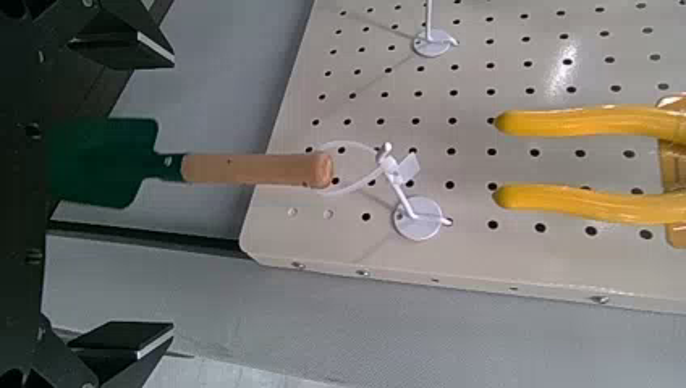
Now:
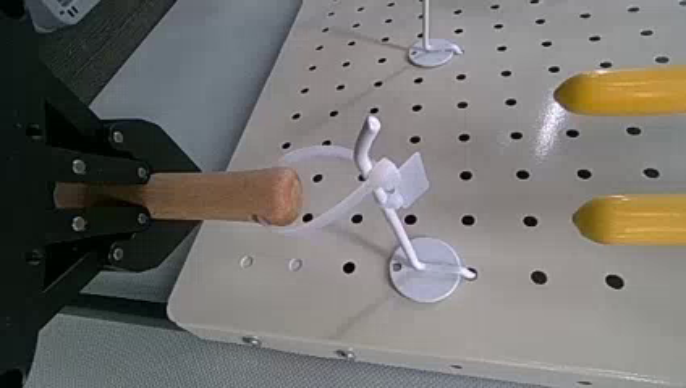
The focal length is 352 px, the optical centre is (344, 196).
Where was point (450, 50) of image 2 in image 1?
[447, 42]
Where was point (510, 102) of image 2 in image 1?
[490, 92]
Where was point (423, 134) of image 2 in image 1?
[421, 117]
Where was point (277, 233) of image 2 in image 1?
[316, 193]
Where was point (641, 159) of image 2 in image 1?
[573, 144]
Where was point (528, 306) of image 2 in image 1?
[483, 243]
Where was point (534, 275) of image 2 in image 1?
[490, 223]
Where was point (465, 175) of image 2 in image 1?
[450, 151]
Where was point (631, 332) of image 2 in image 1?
[544, 258]
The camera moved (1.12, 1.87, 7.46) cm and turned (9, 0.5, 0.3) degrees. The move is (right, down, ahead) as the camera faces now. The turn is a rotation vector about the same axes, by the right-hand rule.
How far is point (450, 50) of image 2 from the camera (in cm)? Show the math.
In image 1: (447, 42)
Lens distortion: small
Corrected for the turn = (447, 42) rotated by (-9, -0.5, -0.3) degrees = (438, 104)
Disparity in y = 104 - 50 = 54 px
Pixels from centre = 104 - 196 = -92 px
Depth = (focal length * move down - pixels from centre * move ahead) / disparity = (352 * 1.87 - (-92) * 7.46) / 54 = (658.24 - (-686.32)) / 54 = 1344.56 / 54 = 24.9 cm
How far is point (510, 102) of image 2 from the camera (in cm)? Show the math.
In image 1: (490, 92)
Lens distortion: small
Corrected for the turn = (490, 92) rotated by (-9, -0.5, -0.3) degrees = (481, 149)
Disparity in y = 149 - 102 = 47 px
Pixels from centre = 149 - 196 = -47 px
Depth = (focal length * move down - pixels from centre * move ahead) / disparity = (352 * 1.87 - (-47) * 7.46) / 47 = (658.24 - (-350.62)) / 47 = 1008.86 / 47 = 21.5 cm
